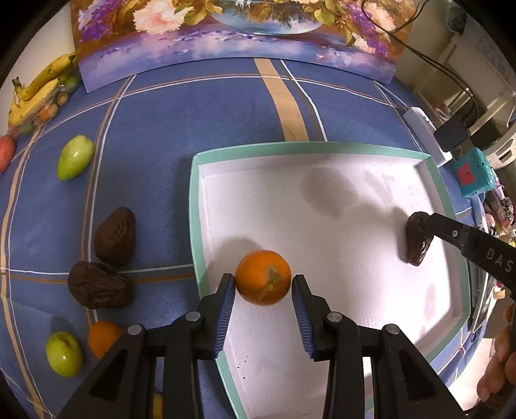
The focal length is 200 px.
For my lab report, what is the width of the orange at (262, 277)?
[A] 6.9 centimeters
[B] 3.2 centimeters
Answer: B
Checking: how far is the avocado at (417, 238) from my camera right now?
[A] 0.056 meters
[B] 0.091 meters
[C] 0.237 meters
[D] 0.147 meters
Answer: D
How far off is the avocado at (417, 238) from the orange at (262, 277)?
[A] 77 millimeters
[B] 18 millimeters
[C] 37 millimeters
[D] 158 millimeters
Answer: D
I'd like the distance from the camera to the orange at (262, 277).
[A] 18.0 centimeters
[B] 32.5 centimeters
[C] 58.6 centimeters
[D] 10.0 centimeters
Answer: D
